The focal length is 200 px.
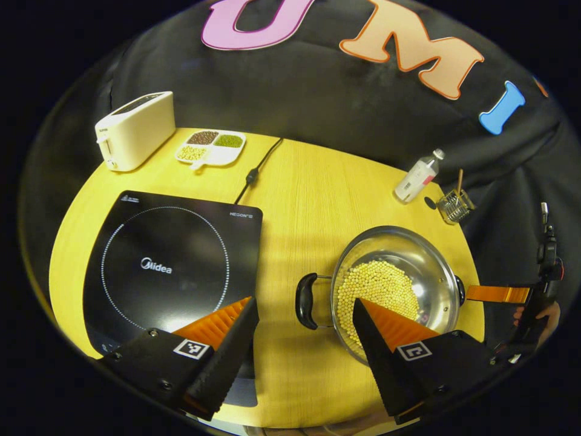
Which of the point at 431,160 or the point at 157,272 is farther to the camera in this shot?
the point at 431,160

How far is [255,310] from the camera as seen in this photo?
13.9 cm

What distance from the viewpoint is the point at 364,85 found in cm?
33.0

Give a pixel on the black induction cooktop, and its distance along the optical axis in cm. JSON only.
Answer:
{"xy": [161, 266], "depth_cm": 20.1}

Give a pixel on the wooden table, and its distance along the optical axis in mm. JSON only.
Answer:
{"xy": [307, 206], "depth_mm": 378}

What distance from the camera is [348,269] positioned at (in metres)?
0.282

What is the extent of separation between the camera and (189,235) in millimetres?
238

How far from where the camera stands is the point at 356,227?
368 millimetres

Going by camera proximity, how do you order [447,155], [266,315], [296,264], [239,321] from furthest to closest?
[447,155] > [296,264] > [266,315] > [239,321]

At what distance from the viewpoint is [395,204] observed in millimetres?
437

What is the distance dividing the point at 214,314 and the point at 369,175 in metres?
0.507

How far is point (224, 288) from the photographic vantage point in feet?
0.683

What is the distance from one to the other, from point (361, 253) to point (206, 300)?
0.785 feet

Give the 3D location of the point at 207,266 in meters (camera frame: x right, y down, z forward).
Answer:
(-0.105, 0.067, 0.220)

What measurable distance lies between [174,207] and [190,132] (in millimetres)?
348

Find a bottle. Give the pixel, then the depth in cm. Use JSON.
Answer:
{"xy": [417, 177], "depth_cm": 37.8}

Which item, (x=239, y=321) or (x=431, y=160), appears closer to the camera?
(x=239, y=321)

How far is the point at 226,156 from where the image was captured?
1.339ft

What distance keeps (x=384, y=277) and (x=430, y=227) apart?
27.2cm

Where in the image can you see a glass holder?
(455, 206)

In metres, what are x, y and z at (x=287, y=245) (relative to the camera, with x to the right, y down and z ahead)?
(-0.006, 0.051, 0.316)

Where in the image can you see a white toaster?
[134, 130]

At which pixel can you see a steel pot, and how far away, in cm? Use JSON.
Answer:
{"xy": [434, 272], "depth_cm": 27.7}
